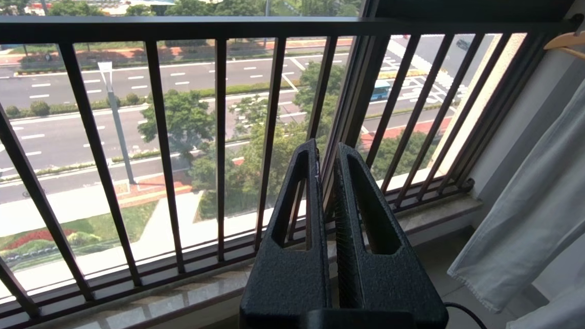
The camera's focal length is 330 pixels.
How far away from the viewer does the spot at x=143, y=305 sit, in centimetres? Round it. 105
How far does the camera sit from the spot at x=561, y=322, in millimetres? 808
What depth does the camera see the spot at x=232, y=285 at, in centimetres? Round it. 114
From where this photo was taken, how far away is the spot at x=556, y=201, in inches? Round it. 32
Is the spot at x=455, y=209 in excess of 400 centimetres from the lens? no
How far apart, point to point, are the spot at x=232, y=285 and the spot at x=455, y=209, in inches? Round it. 43
